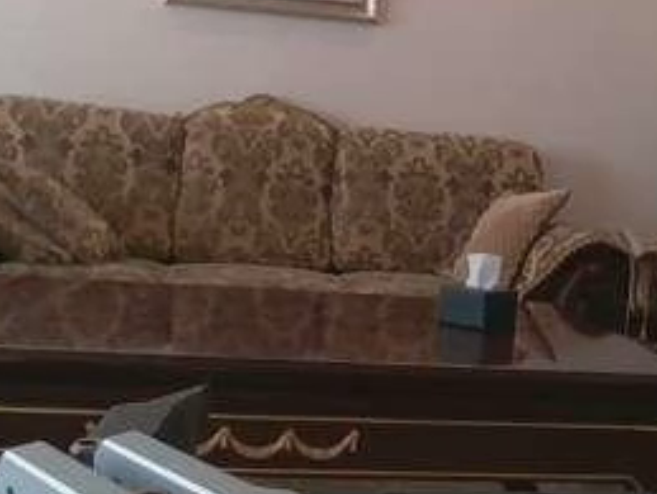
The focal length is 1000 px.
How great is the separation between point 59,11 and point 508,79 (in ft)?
5.484

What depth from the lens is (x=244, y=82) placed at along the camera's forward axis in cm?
365.5

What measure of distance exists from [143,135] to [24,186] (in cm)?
57.3

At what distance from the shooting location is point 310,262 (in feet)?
11.139

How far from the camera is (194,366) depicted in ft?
5.279

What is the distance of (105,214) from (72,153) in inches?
9.13

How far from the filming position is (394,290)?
308.9cm

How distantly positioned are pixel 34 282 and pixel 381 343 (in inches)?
34.08

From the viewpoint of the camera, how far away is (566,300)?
9.572 ft

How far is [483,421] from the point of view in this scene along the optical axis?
171.0 cm

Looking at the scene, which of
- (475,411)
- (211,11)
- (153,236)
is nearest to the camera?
(475,411)

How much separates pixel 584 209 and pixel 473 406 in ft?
7.480

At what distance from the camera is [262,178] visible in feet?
11.122

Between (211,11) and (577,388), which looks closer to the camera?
(577,388)

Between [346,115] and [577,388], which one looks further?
[346,115]

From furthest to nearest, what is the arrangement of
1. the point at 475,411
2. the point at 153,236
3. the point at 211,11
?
the point at 211,11 → the point at 153,236 → the point at 475,411

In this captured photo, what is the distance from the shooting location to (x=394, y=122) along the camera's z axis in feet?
12.202

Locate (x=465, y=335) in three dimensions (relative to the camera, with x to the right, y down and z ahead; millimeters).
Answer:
(270, 172, 1954)

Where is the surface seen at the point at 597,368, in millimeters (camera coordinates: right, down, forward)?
(473, 213, 1733)

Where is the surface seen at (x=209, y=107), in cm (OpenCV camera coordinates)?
(-41.6, -49.5, 350.2)

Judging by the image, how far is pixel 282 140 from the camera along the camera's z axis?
3419 mm

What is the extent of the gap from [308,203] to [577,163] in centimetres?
111.6

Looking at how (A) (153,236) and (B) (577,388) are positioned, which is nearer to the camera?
(B) (577,388)
